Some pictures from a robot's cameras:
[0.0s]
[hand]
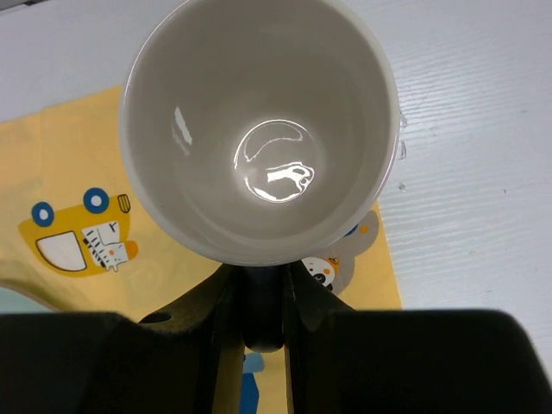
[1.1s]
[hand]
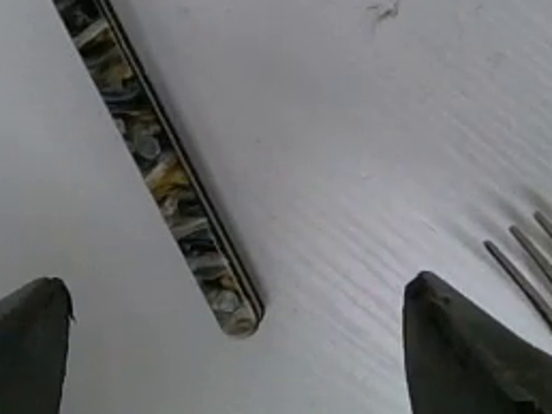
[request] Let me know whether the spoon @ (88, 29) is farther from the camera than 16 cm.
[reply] yes
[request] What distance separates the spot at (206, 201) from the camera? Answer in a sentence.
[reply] Measured from the camera, the spot at (206, 201) is 22.1 cm away.
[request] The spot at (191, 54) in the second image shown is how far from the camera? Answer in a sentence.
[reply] The camera sees the spot at (191, 54) in the second image shown at a depth of 21.5 cm.
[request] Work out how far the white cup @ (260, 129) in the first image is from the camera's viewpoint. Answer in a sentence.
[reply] The white cup @ (260, 129) in the first image has a depth from the camera of 13.8 cm.
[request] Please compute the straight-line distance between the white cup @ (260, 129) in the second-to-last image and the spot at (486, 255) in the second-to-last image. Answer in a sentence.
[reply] Between the white cup @ (260, 129) in the second-to-last image and the spot at (486, 255) in the second-to-last image, the distance is 16.8 cm.
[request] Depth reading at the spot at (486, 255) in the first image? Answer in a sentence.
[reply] The spot at (486, 255) in the first image sits 21.3 cm from the camera.
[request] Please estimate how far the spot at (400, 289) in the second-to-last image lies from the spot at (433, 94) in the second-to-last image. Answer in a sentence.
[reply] From the spot at (400, 289) in the second-to-last image to the spot at (433, 94) in the second-to-last image it is 12.3 cm.
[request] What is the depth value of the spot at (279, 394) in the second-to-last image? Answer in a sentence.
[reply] The spot at (279, 394) in the second-to-last image appears at a camera distance of 23.3 cm.
